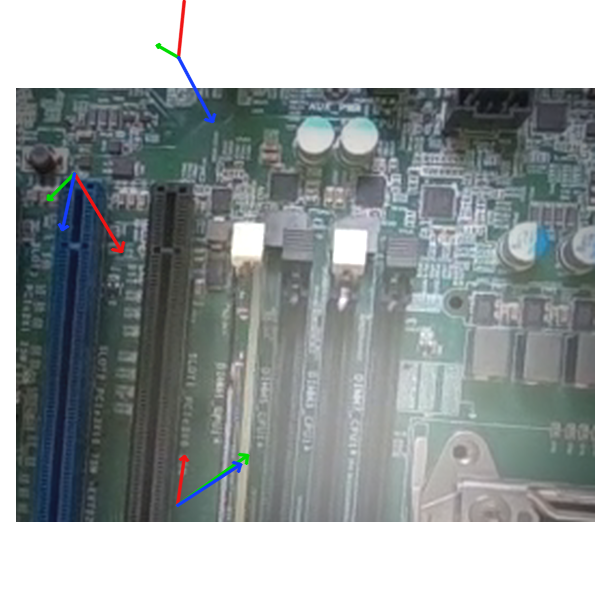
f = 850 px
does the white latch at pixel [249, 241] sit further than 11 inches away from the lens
No.
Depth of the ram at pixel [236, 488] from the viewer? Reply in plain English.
The distance between the lens and the ram at pixel [236, 488] is 7.0 inches.
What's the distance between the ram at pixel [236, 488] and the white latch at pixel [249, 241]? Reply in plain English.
The segment joining the ram at pixel [236, 488] and the white latch at pixel [249, 241] has a length of 2.0 inches.
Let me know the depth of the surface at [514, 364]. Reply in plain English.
From where the picture was taken, the surface at [514, 364] is about 7.5 inches away.
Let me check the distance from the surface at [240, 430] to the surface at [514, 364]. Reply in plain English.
The real-world distance between the surface at [240, 430] and the surface at [514, 364] is approximately 2.4 inches.
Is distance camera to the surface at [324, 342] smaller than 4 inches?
No.
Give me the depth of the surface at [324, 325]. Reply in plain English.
The camera is separated from the surface at [324, 325] by 7.5 inches.
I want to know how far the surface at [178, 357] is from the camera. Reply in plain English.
From the viewpoint of this photo, the surface at [178, 357] is 7.3 inches away.
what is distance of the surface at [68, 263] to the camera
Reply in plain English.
The surface at [68, 263] lies at roughly 7.2 inches from the camera.
